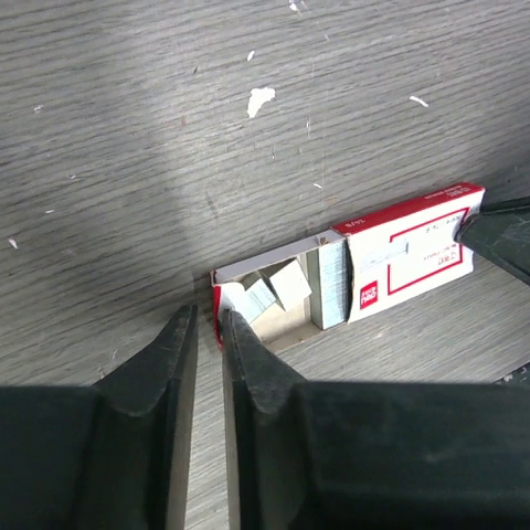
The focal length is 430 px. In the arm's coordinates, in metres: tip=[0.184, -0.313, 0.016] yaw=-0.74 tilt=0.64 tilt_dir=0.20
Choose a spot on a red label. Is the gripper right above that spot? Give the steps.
Red label: at (369, 293)
Going straight down, the gripper lands at: (202, 311)
Error right in the image ≈ 0.064 m
Error up in the image ≈ 0.001 m
Image right, in the arm's axes = (cos(yaw), sin(yaw)) = (cos(-0.74), sin(-0.74)) = (0.738, -0.674)
Image up, in the arm's axes = (-sin(yaw), cos(yaw)) = (0.674, 0.738)
Move = error right × image right + error up × image up = 0.064 × (0.738, -0.674) + 0.001 × (0.674, 0.738) = (0.048, -0.042) m
Goal = tip + move = (0.184, -0.313) + (0.048, -0.042) = (0.232, -0.355) m
Length of the move = √(0.048² + (-0.042)²) = 0.064 m
Lined up (within 0.02 m)? 0.064 ≥ 0.02, so no
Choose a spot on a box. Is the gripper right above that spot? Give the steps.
Box: at (405, 253)
Going straight down, the gripper lands at: (202, 311)
Error right in the image ≈ 0.079 m
Error up in the image ≈ 0.015 m
Image right, in the arm's axes = (cos(yaw), sin(yaw)) = (cos(-0.74), sin(-0.74)) = (0.738, -0.674)
Image up, in the arm's axes = (-sin(yaw), cos(yaw)) = (0.674, 0.738)
Move = error right × image right + error up × image up = 0.079 × (0.738, -0.674) + 0.015 × (0.674, 0.738) = (0.068, -0.042) m
Goal = tip + move = (0.184, -0.313) + (0.068, -0.042) = (0.252, -0.355) m
Length of the move = √(0.068² + (-0.042)²) = 0.080 m
Lined up (within 0.02 m)? 0.080 ≥ 0.02, so no
